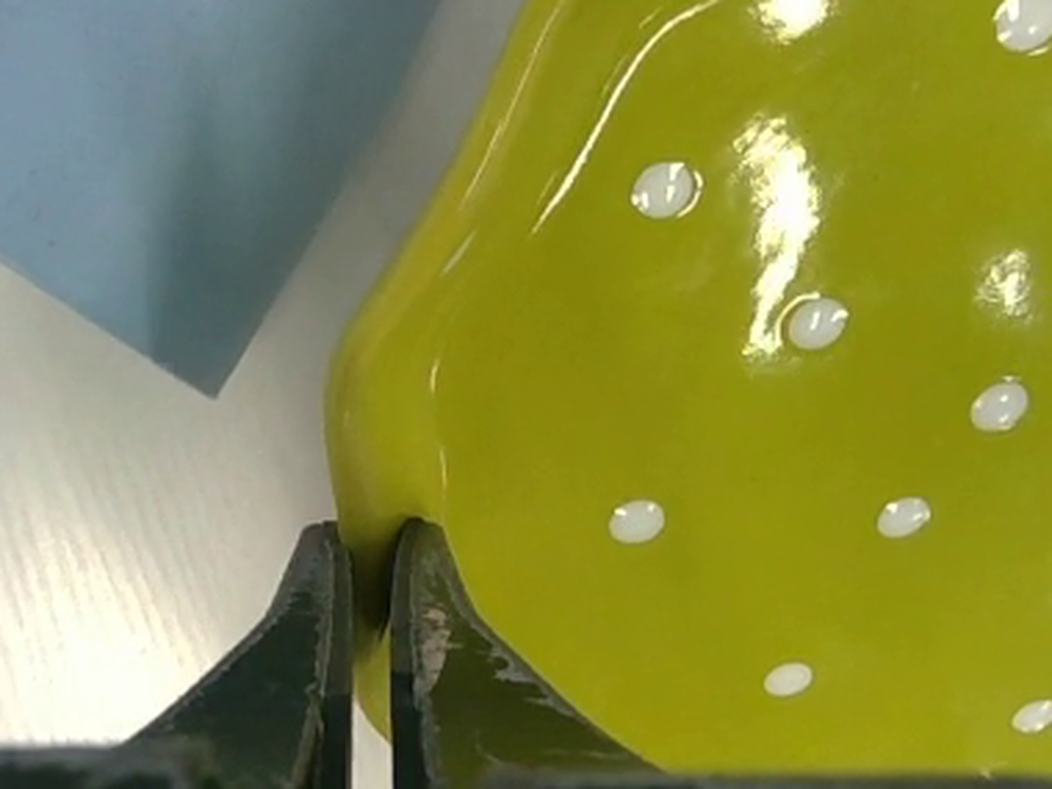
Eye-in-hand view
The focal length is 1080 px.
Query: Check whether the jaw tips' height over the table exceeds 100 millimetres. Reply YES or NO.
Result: NO
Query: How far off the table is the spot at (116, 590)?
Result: roughly 0 millimetres
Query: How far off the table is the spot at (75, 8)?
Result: roughly 67 millimetres
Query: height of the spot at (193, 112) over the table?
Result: roughly 63 millimetres
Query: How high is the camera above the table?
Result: roughly 219 millimetres
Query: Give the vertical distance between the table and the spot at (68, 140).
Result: roughly 69 millimetres
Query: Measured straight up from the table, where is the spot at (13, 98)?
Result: roughly 69 millimetres
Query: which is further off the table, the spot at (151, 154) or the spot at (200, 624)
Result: the spot at (151, 154)
